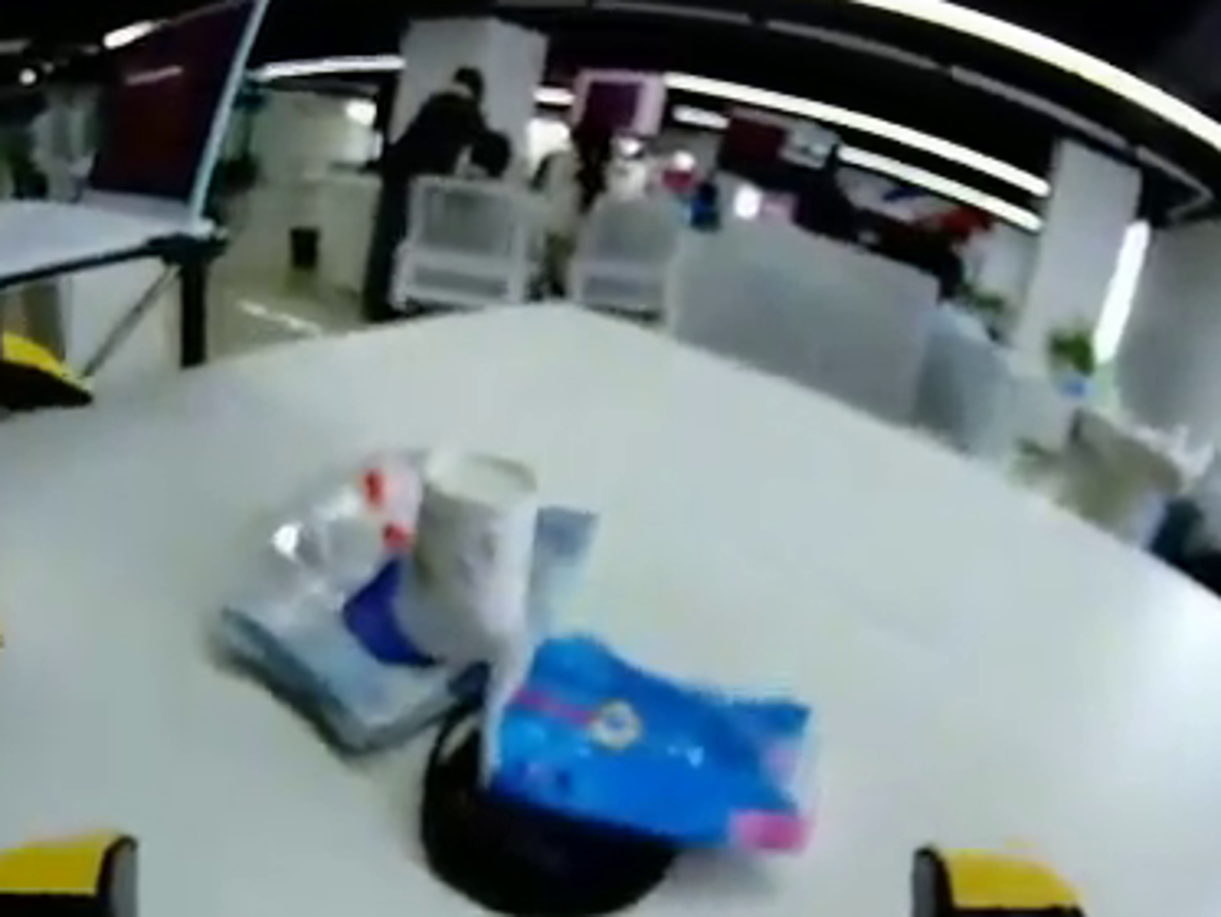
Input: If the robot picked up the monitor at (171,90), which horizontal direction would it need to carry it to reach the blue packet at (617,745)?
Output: right
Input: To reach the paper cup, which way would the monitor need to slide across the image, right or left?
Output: right
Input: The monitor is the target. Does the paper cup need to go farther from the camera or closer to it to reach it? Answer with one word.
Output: farther
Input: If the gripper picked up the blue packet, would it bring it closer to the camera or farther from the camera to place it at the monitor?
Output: farther
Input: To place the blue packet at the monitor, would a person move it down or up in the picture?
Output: up
